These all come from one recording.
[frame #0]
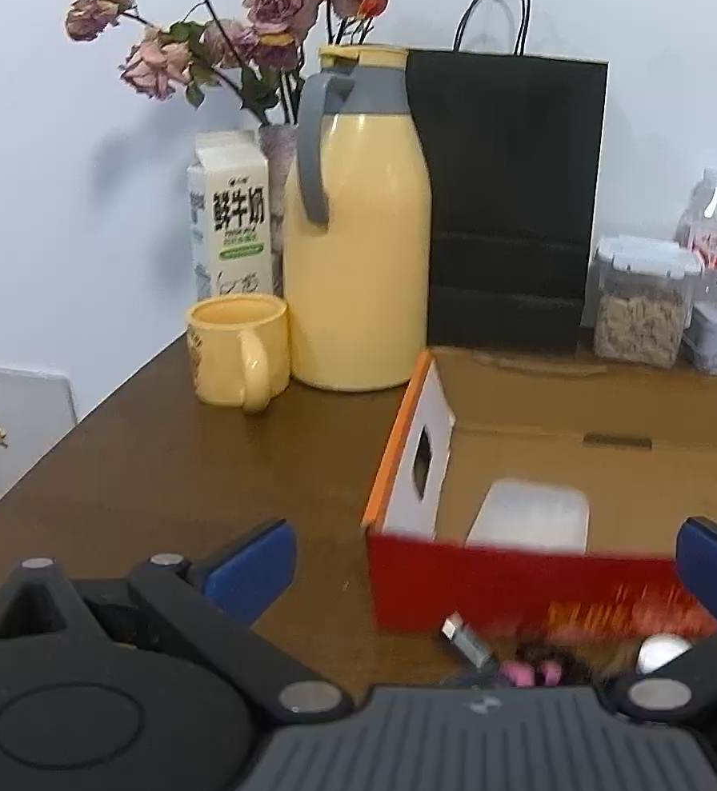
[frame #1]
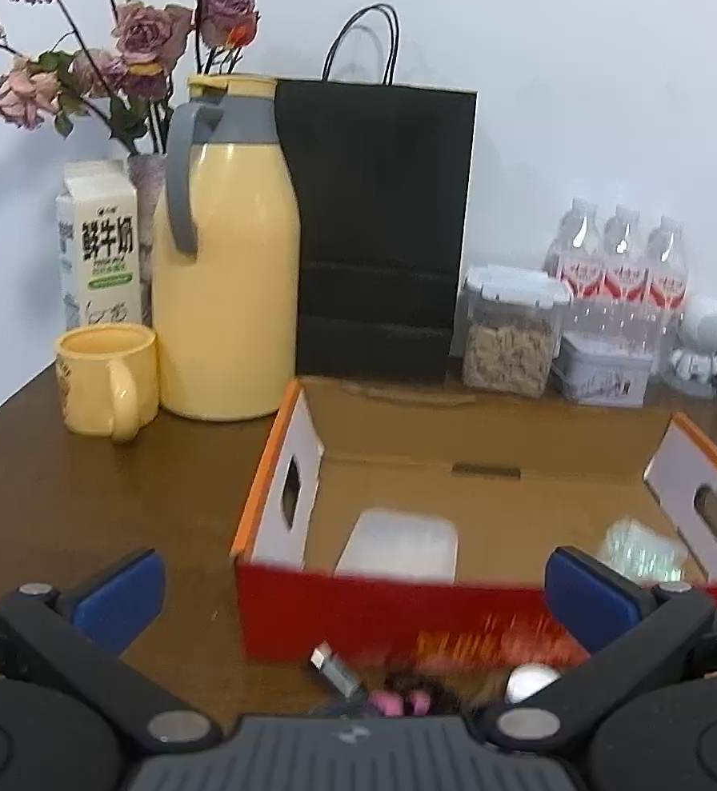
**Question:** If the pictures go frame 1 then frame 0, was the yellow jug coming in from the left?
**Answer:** Yes

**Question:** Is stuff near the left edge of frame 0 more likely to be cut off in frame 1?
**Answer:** Yes

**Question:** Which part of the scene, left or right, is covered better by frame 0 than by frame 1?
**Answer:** Left

